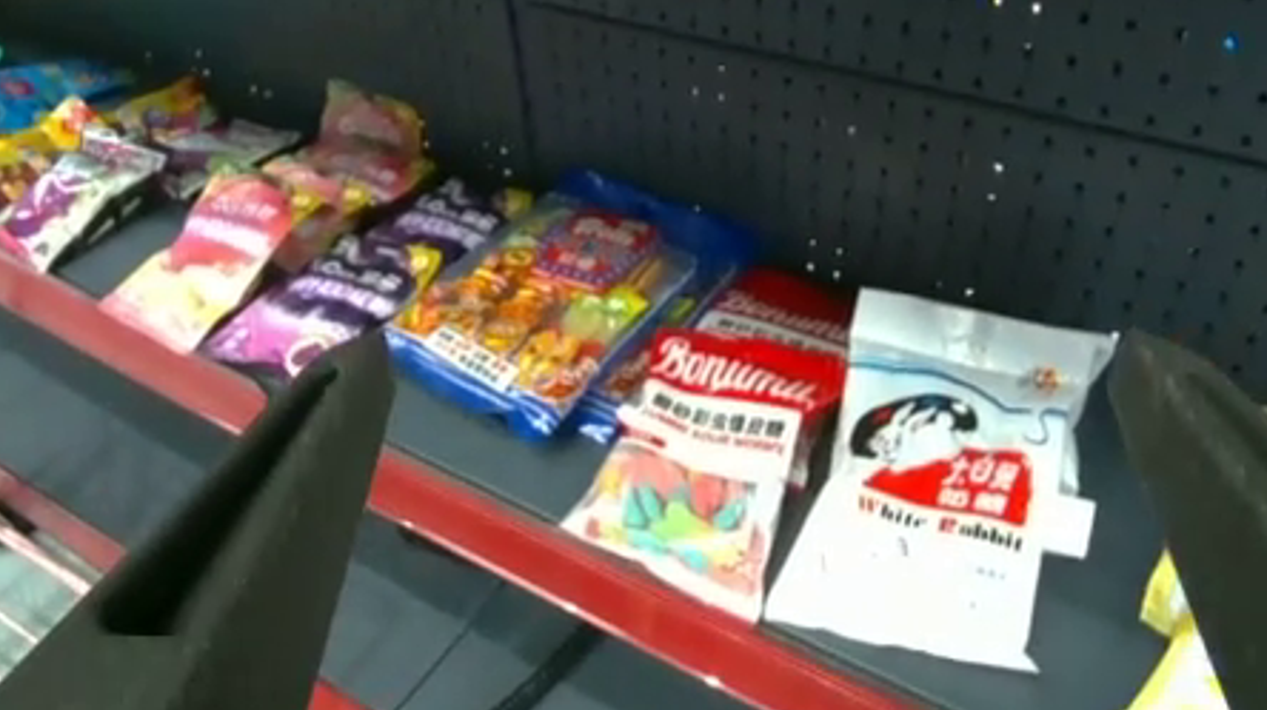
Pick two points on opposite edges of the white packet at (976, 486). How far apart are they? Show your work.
Real size ≈ 12.6 cm
Edges: (834, 453), (1059, 506)
Apparent size = √((1059 − 834)² + (506 − 453)²) = 231 px
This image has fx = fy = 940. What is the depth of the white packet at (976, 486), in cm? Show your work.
Depth = focal length × real size ÷ apparent size = 940 × 12.6 ÷ 231 = 51.3 cm
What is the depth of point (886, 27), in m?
0.571
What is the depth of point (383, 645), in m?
0.950
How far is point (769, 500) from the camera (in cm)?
54.0
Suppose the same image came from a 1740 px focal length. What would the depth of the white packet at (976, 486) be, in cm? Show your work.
Depth = focal length × real size ÷ apparent size = 1740 × 12.6 ÷ 231 = 94.9 cm
